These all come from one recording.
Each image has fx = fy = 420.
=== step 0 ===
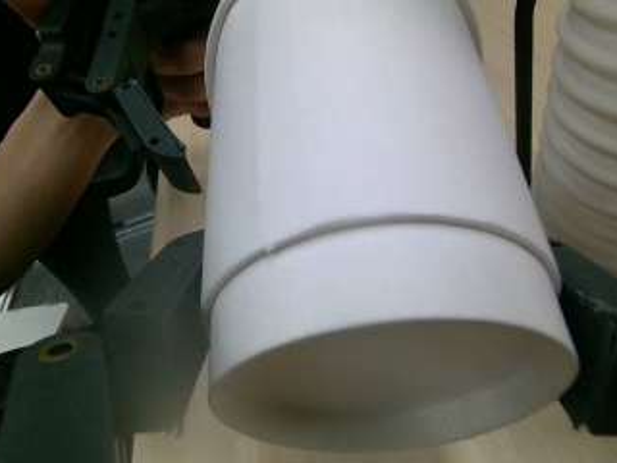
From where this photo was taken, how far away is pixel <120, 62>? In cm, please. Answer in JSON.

{"value_cm": 14.9}

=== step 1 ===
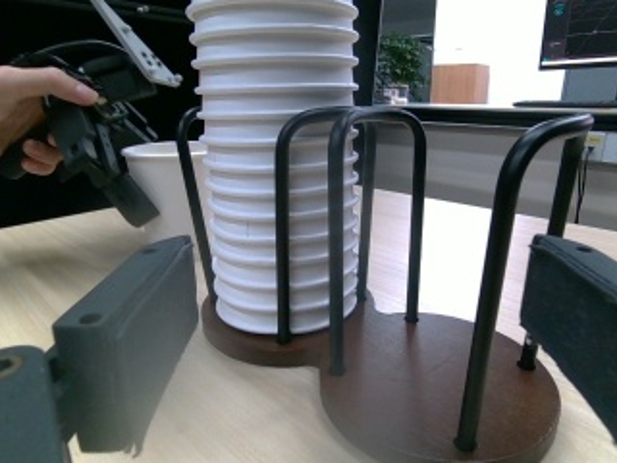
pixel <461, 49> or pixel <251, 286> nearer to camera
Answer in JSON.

{"value": "pixel <251, 286>"}

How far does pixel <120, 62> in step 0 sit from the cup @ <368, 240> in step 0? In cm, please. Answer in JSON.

{"value_cm": 13.7}

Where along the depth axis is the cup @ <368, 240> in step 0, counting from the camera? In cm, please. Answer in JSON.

{"value_cm": 5.1}

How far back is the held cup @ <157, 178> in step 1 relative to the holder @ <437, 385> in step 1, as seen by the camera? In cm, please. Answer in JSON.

{"value_cm": 15.6}

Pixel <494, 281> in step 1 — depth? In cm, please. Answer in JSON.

{"value_cm": 12.4}

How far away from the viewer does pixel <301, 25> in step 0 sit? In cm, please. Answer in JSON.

{"value_cm": 7.1}

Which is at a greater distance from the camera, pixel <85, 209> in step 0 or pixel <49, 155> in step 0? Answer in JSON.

{"value": "pixel <85, 209> in step 0"}

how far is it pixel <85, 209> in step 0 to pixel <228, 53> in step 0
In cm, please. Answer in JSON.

{"value_cm": 36.5}

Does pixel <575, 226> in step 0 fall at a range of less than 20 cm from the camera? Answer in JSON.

{"value": true}

